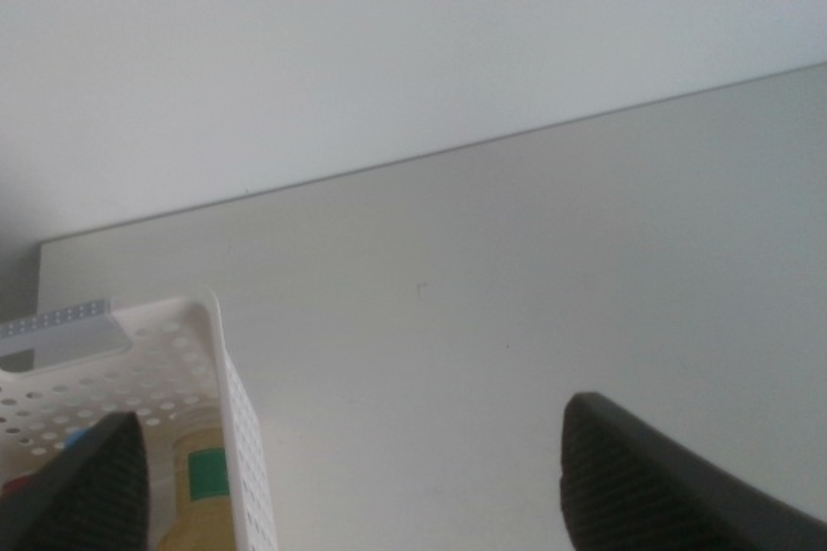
[request] What's the fingertip-to-target distance if the target is the dustbin at (236,421) (centimetres)? Roughly is fine. Tell me briefly.
[reply] The gap between the jaw tips and the dustbin at (236,421) is about 21 centimetres.
